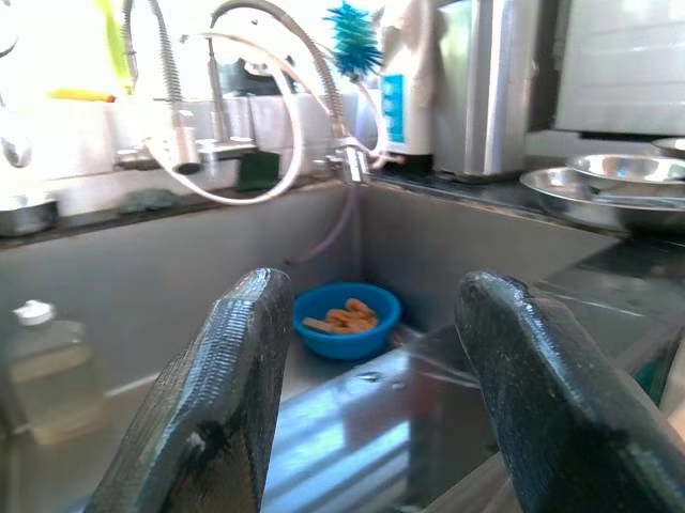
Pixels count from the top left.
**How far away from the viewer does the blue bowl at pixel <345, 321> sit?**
657 millimeters

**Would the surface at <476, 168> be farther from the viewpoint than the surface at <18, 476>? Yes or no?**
Yes

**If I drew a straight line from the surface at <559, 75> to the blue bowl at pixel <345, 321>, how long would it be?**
618 millimeters

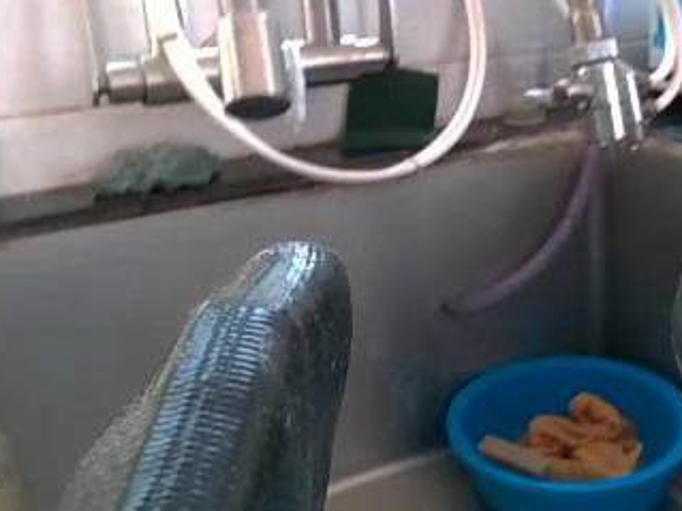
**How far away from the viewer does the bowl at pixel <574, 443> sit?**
578 millimeters

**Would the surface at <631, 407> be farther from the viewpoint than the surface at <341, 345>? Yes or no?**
Yes

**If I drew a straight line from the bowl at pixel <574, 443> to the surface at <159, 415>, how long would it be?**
552 millimeters

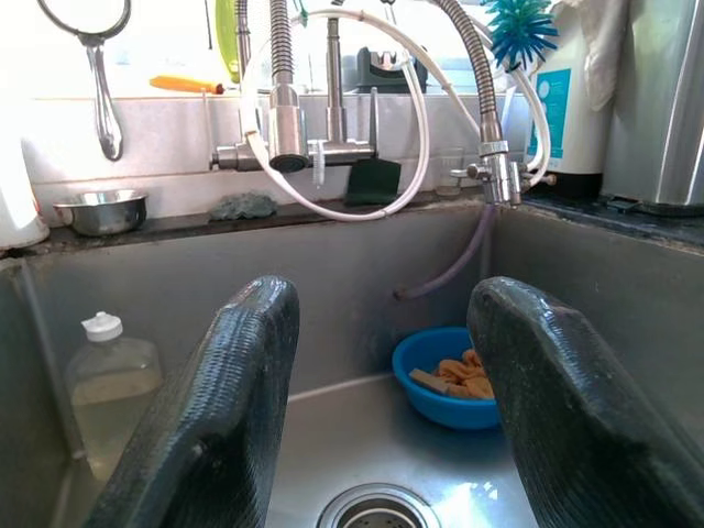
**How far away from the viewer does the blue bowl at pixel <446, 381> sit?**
526 millimeters

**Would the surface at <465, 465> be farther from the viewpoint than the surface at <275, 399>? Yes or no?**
Yes

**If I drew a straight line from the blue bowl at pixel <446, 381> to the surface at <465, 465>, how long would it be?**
103 millimeters

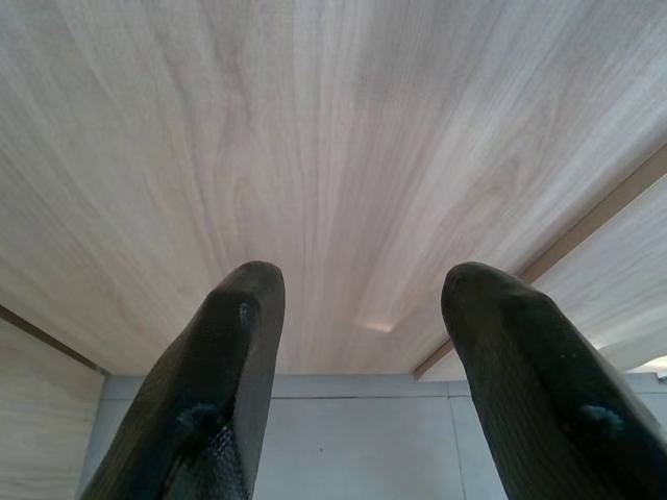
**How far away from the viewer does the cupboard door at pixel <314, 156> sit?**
223 millimeters

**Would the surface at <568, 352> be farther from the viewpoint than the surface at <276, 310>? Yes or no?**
No

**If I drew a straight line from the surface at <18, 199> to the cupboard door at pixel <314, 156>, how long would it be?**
178 millimeters

